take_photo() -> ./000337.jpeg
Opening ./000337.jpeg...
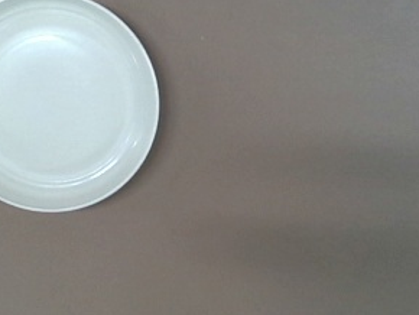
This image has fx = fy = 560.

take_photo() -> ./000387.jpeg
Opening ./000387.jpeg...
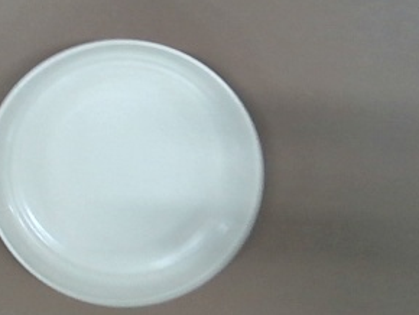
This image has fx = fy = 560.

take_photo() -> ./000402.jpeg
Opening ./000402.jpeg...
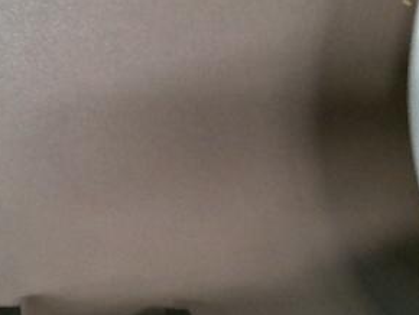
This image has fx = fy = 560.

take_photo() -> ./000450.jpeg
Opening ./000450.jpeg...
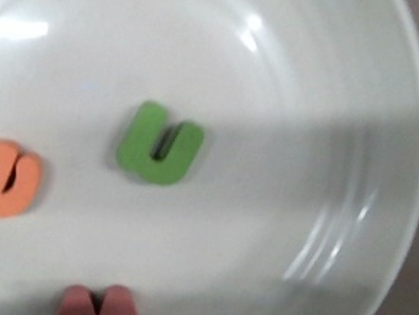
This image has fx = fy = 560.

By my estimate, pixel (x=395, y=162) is 191 mm from the camera.
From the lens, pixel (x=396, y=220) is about 192 mm away.
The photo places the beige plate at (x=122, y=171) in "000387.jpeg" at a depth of 415 mm.
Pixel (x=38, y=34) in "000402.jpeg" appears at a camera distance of 149 mm.
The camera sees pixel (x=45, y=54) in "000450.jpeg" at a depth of 177 mm.
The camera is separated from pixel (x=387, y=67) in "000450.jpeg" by 185 mm.
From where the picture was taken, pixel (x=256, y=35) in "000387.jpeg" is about 408 mm away.
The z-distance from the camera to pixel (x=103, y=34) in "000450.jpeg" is 180 mm.
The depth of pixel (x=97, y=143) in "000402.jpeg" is 155 mm.
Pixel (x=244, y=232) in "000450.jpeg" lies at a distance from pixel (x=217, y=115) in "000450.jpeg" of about 43 mm.
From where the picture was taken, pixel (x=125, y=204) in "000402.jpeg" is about 158 mm away.
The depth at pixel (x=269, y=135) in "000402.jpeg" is 157 mm.
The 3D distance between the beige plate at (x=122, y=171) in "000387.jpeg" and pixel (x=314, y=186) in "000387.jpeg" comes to 148 mm.
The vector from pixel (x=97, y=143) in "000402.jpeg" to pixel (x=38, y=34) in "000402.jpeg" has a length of 35 mm.
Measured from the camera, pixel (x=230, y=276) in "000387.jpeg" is 455 mm away.
